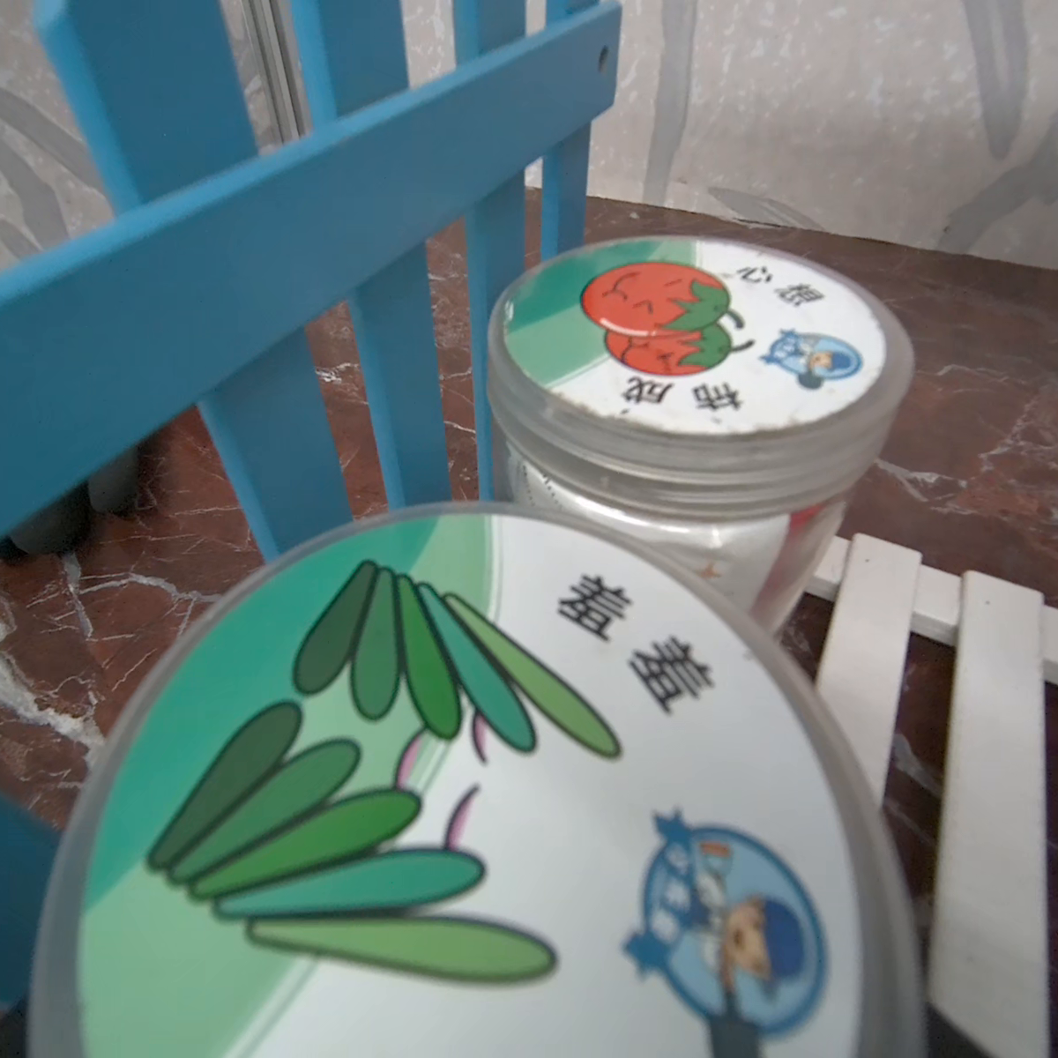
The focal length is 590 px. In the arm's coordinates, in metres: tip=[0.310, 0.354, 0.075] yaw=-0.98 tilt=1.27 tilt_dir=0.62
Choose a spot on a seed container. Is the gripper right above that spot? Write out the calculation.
Seed container: pixel (464, 823)
Where the gripper would land: (472, 873)
Gap right in the image: about 0.003 m
Gap up in the image: about -0.009 m, after correcting for the viewing angle (in raw pixels, the point is above the landing spot)
Image right, in the arm's axes = (cos(yaw), sin(yaw)) = (cos(-0.98), sin(-0.98)) = (0.557, -0.830)
Image up, in the arm's axes = (-sin(yaw), cos(yaw)) = (0.830, 0.557)
Move = gap right * image right + gap up * image up = 0.003 * (0.557, -0.830) + (-0.009) * (0.830, 0.557) = (-0.006, -0.008) m
Target = tip + move = (0.310, 0.354) + (-0.006, -0.008) = (0.304, 0.346) m
Length of the move = sqrt((-0.006)^2 + (-0.008)^2) = 0.010 m
Lined up (within 0.02 m)? 0.010 < 0.02, so yes
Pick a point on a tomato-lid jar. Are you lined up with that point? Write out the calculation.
Tomato-lid jar: pixel (696, 339)
Where the gripper would land: (472, 873)
Gap right in the image: about 0.049 m
Gap up in the image: about 0.079 m
Image right, in the arm's axes = (cos(yaw), sin(yaw)) = (cos(-0.98), sin(-0.98)) = (0.557, -0.830)
Image up, in the arm's axes = (-sin(yaw), cos(yaw)) = (0.830, 0.557)
Move = gap right * image right + gap up * image up = 0.049 * (0.557, -0.830) + 0.079 * (0.830, 0.557) = (0.093, 0.003) m
Target = tip + move = (0.310, 0.354) + (0.093, 0.003) = (0.403, 0.357) m
Length of the move = sqrt(0.093^2 + 0.003^2) = 0.093 m
Lined up (within 0.02 m)? 0.093 >= 0.02, so no
